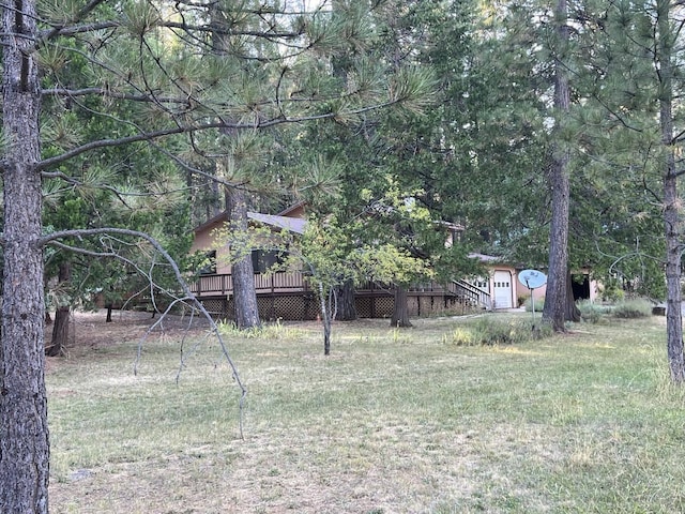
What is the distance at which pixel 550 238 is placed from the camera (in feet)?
45.6

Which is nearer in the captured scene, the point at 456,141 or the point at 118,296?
the point at 118,296

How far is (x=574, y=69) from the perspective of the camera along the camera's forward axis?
24.5ft

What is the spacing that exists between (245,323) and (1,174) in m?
12.7

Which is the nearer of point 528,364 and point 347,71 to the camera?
point 347,71

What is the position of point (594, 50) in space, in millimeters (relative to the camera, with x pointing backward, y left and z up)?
(-7465, -3328, 2720)

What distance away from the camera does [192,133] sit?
10.5 ft

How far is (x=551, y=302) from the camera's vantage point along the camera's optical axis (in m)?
13.9

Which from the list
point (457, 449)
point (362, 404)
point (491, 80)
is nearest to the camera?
point (457, 449)

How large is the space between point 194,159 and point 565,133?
4597 mm

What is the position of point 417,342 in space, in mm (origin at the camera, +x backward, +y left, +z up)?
(-12680, -1692, -1908)

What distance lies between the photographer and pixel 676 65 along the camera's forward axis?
620 cm

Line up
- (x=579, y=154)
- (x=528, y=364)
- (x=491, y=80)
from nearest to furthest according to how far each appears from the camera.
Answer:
(x=579, y=154), (x=528, y=364), (x=491, y=80)

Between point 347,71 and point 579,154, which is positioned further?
point 579,154

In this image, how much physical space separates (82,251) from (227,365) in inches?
273

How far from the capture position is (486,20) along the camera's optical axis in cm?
1490

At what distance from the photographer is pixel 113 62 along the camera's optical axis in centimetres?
286

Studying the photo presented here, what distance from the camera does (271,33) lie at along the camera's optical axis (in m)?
3.44

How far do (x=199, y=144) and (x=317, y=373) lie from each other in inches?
218

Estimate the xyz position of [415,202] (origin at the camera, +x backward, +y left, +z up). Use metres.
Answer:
(-14.32, -1.86, 1.37)

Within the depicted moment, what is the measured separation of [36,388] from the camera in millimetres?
2645

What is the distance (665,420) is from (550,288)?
9376mm

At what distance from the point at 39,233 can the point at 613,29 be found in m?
6.23
